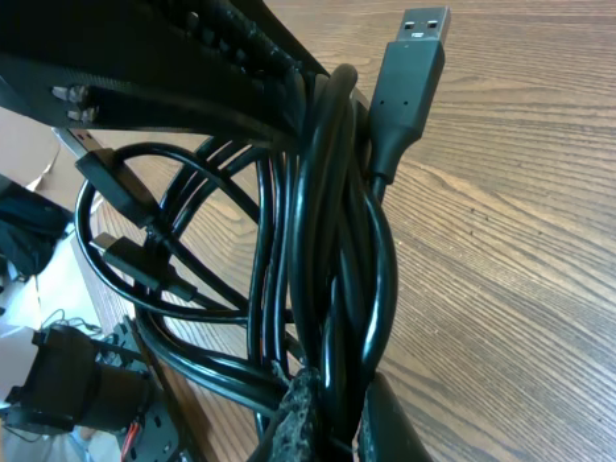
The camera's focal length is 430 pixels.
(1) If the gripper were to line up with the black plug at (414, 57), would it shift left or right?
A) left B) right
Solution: B) right
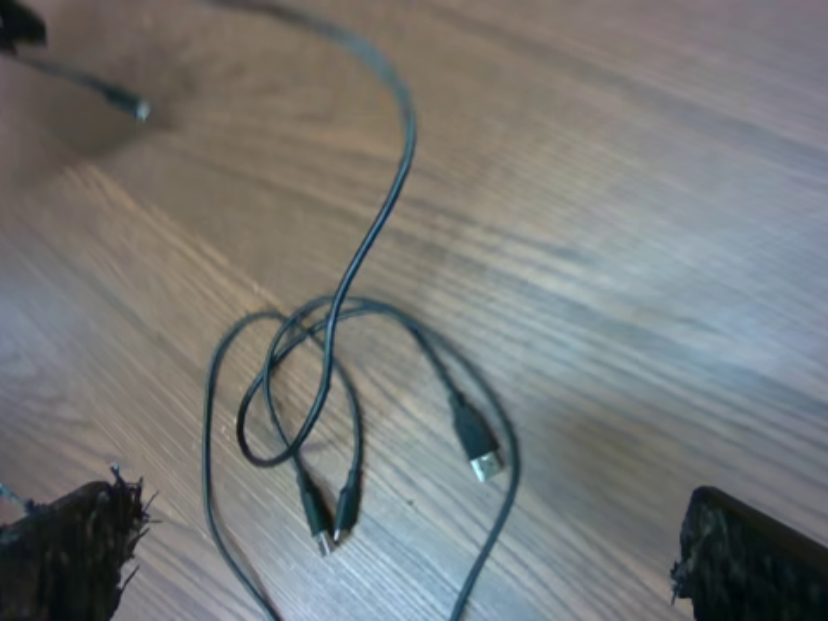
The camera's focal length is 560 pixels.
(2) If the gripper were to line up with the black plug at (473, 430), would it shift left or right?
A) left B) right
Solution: B) right
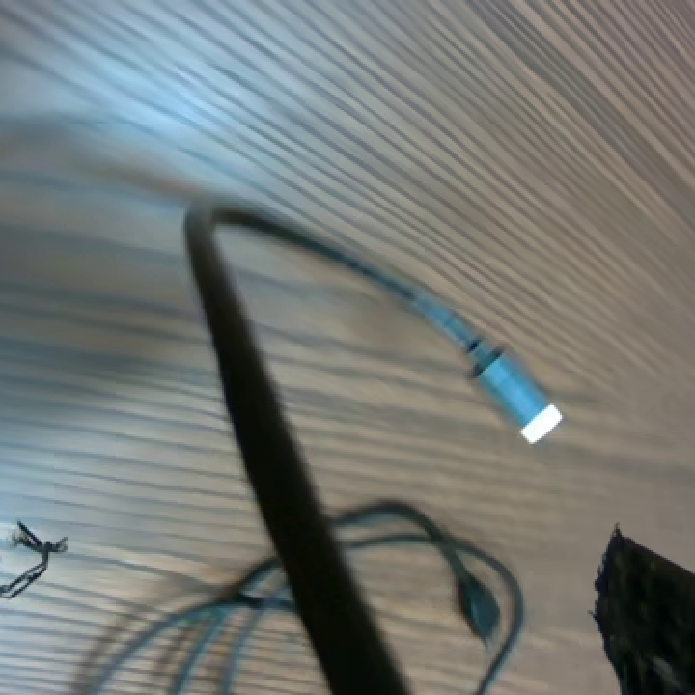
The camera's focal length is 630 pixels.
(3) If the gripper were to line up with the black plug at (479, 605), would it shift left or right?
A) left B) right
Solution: B) right
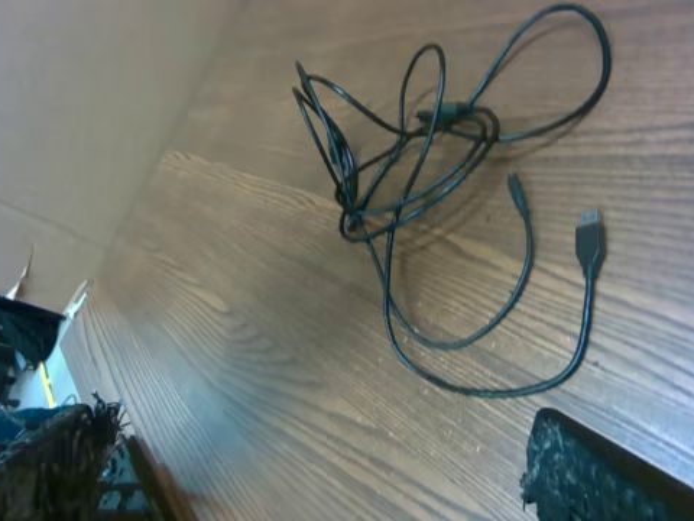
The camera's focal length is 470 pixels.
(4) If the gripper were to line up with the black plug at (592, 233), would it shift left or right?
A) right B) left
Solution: A) right
